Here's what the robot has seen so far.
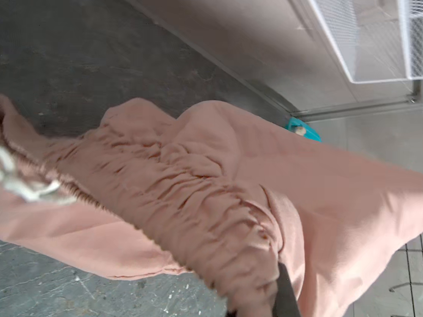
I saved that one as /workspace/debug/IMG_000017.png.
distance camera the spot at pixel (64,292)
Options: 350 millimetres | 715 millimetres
350 millimetres
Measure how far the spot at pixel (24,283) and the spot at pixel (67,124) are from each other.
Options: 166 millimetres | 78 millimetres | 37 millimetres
166 millimetres
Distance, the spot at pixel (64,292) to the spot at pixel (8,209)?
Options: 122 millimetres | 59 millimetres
122 millimetres
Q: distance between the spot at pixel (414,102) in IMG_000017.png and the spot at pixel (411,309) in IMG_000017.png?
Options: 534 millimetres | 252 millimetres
534 millimetres
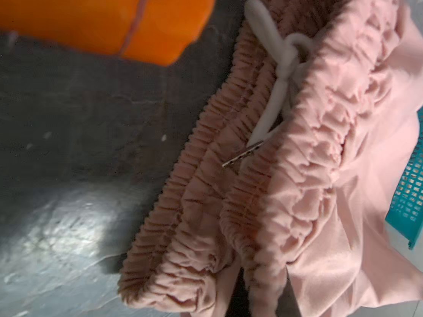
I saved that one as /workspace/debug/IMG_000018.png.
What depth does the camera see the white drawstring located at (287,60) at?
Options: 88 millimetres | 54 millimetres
88 millimetres
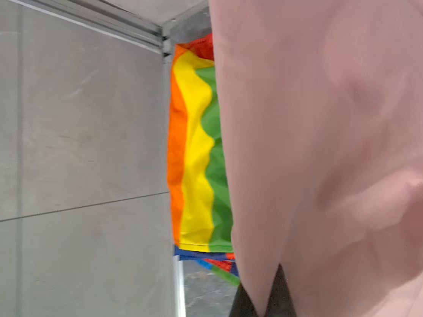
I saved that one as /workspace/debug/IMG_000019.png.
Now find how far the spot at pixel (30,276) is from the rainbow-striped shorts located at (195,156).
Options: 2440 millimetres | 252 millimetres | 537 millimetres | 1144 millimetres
252 millimetres
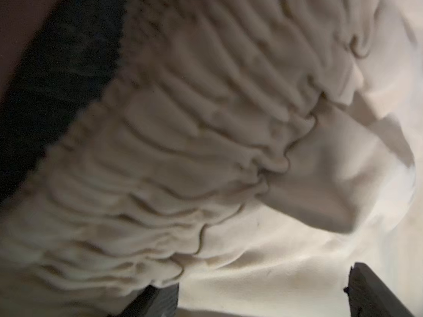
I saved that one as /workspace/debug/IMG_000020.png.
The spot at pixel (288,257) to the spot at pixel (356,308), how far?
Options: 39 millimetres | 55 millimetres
39 millimetres
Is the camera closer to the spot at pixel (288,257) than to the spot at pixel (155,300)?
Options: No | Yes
No
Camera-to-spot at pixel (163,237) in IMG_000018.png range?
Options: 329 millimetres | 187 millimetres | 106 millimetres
106 millimetres
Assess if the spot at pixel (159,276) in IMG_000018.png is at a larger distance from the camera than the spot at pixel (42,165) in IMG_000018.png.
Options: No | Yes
Yes
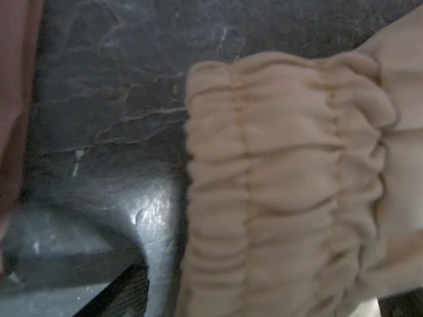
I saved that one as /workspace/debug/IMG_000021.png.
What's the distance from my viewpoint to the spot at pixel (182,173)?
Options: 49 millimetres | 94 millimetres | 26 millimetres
94 millimetres
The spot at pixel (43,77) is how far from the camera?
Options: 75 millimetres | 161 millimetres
75 millimetres
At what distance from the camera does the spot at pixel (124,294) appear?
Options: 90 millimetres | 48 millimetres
90 millimetres
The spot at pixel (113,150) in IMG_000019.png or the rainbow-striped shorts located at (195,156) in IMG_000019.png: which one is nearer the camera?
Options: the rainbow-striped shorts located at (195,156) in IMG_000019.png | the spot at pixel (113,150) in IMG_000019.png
the rainbow-striped shorts located at (195,156) in IMG_000019.png
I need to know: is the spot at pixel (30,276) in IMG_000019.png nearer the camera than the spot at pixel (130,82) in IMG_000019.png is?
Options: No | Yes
Yes
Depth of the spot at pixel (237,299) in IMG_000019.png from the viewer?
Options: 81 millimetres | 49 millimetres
81 millimetres
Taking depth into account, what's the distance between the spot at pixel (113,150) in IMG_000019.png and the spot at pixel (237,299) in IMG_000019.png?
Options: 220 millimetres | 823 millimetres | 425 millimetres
425 millimetres
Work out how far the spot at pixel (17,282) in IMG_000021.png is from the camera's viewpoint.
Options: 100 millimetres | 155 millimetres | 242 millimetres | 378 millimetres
100 millimetres
